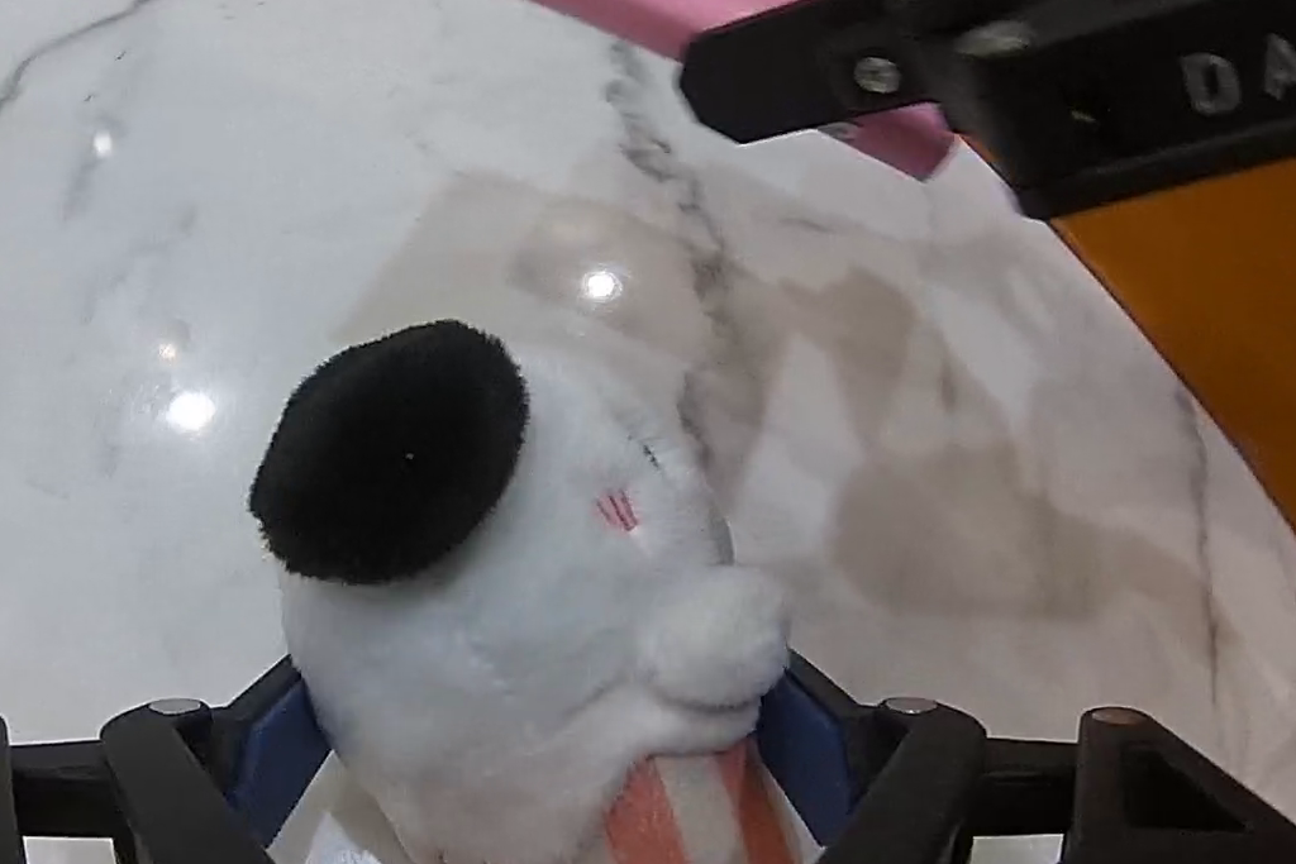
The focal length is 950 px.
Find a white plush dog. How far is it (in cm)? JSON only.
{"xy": [519, 609], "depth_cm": 10.6}
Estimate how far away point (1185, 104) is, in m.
0.068
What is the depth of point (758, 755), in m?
0.123
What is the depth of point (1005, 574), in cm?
23.2
